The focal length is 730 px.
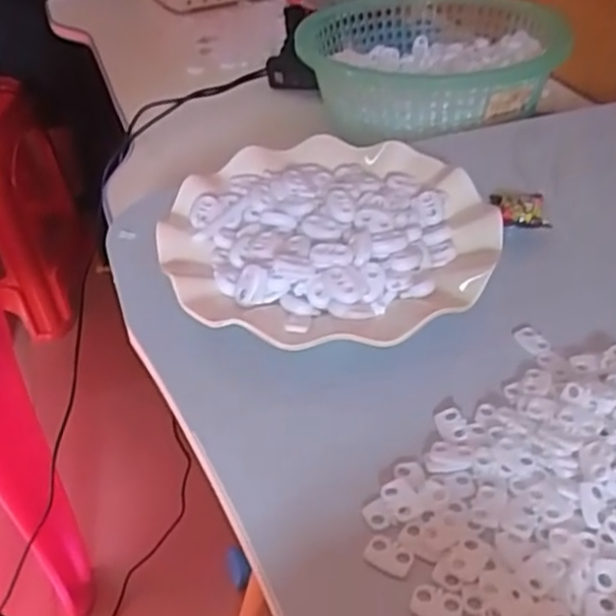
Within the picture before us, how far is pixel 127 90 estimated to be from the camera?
1.037m

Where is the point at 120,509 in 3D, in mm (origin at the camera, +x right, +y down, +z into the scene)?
(-412, 444, 1620)

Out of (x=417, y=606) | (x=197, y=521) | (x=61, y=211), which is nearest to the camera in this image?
(x=417, y=606)

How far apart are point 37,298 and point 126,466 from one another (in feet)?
1.327

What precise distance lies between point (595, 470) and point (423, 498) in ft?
0.226

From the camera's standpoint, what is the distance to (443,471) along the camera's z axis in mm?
300

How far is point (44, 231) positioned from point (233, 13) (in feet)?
2.474

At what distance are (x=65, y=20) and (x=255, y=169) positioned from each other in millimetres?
739

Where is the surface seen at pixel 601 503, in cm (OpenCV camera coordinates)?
(11.3, 7.5, 28.0)

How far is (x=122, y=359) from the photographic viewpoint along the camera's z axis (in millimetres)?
1517

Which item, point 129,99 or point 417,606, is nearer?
point 417,606

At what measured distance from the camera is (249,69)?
787 millimetres

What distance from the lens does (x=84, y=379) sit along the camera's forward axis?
1.552m

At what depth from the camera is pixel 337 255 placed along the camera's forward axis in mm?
368

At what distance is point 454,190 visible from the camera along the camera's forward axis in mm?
426

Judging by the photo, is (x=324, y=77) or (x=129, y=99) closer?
(x=324, y=77)

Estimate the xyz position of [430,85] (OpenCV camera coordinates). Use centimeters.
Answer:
(9.1, -16.5, 54.7)

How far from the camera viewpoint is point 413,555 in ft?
0.899

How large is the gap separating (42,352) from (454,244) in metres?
1.318

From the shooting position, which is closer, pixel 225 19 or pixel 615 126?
pixel 615 126

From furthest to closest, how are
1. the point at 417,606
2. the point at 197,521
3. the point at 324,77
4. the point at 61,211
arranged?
1. the point at 61,211
2. the point at 197,521
3. the point at 324,77
4. the point at 417,606

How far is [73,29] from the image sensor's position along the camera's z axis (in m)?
1.027

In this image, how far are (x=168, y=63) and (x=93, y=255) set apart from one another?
88.8 centimetres
